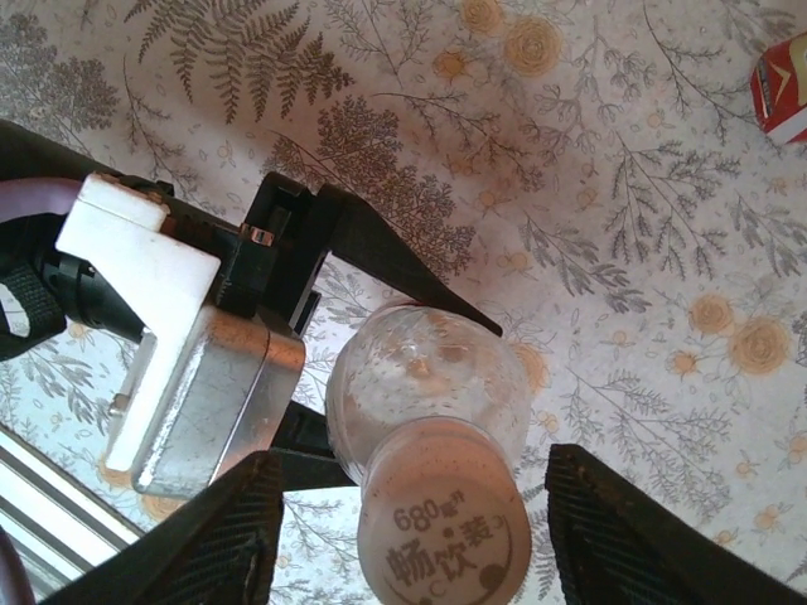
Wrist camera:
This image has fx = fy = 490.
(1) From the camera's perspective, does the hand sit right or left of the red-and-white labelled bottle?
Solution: left
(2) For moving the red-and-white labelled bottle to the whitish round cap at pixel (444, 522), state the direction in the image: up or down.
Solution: down
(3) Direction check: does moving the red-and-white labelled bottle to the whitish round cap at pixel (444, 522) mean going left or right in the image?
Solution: left
